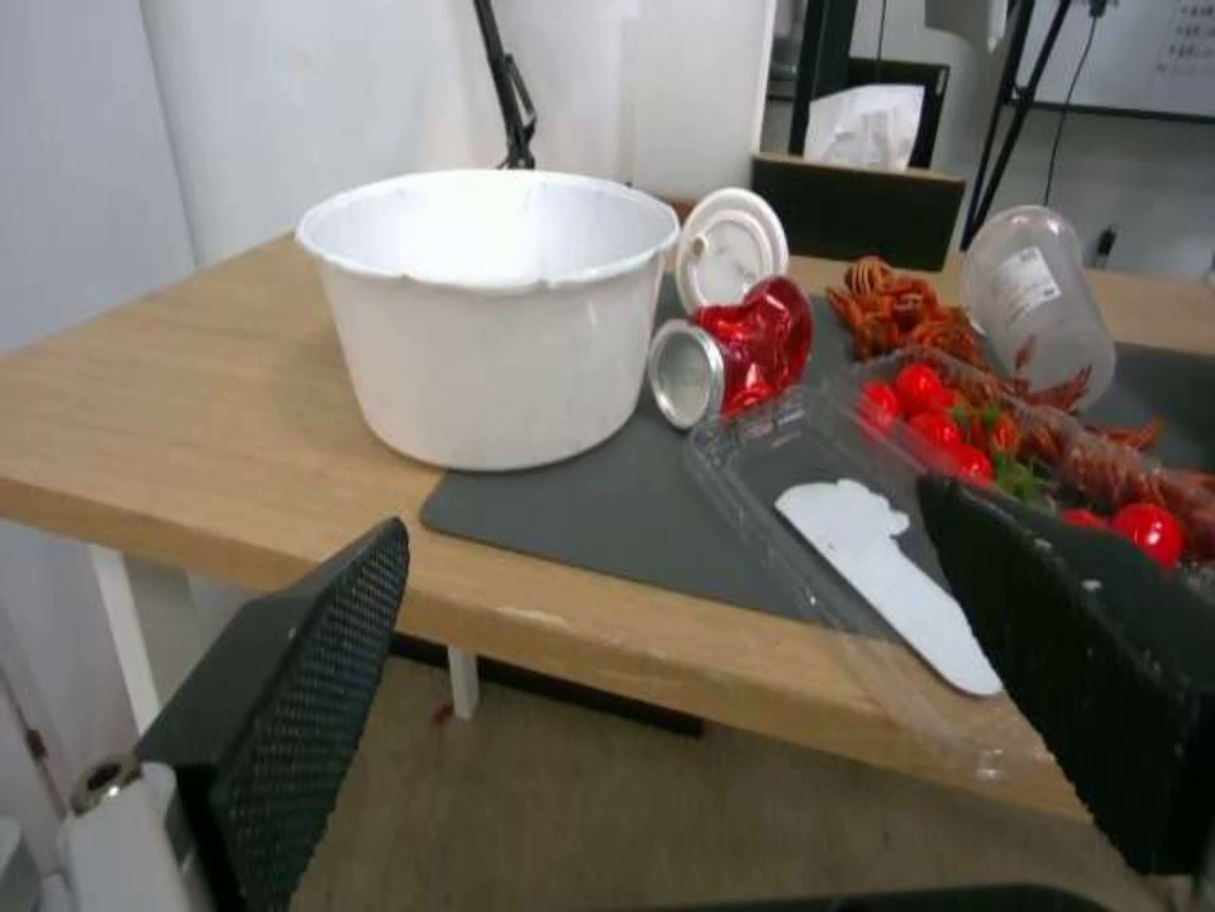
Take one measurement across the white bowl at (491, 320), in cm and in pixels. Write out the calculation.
Actual size ≈ 17.6 cm
Endpoints: (334, 320), (652, 320)
Size in the image = 652 - 334 = 318 px
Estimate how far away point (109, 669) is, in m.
1.074
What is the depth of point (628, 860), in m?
1.043
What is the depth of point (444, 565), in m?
0.297
